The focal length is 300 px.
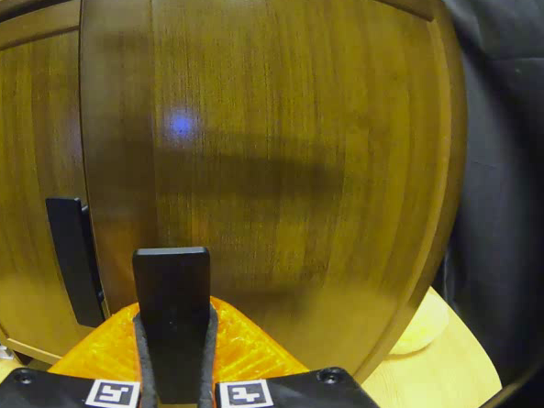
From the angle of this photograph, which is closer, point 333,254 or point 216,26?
point 216,26

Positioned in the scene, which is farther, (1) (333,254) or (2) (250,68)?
(1) (333,254)

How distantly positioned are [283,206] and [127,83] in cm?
9.3

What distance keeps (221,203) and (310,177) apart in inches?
1.69

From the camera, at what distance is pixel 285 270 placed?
15.5 centimetres

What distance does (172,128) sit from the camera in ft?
0.37

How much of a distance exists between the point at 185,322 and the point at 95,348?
38 millimetres

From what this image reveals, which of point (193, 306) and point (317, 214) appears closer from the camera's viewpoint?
point (193, 306)

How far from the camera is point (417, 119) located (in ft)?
0.45

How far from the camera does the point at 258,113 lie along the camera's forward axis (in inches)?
4.73

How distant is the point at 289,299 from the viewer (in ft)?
0.54

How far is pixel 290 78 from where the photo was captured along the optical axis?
11.7cm

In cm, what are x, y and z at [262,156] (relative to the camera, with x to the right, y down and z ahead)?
(-0.4, -2.3, 12.7)

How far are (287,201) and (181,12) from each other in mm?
107

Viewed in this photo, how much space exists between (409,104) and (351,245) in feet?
0.29

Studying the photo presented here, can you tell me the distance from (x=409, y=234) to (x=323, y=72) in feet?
0.37

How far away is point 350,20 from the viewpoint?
4.41 inches

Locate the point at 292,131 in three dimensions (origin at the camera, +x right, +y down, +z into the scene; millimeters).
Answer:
(10, -35, 126)

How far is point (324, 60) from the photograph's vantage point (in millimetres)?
116

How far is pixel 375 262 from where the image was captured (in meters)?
0.17

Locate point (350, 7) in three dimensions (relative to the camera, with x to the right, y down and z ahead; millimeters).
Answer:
(48, -102, 110)
